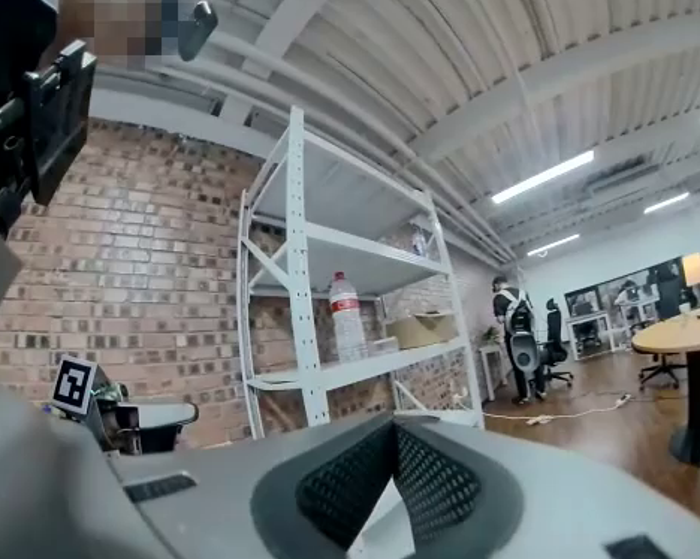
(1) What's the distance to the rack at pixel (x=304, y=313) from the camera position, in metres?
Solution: Somewhere near 0.564 metres.
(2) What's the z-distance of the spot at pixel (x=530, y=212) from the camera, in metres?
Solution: 3.337 metres or so.
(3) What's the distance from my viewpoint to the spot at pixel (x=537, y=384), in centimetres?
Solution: Looks like 192.6 centimetres.
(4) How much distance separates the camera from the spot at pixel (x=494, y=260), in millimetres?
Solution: Close to 4547 millimetres.
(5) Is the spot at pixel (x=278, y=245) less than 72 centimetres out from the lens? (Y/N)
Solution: N
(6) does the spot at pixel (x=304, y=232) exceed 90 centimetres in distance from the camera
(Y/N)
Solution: N
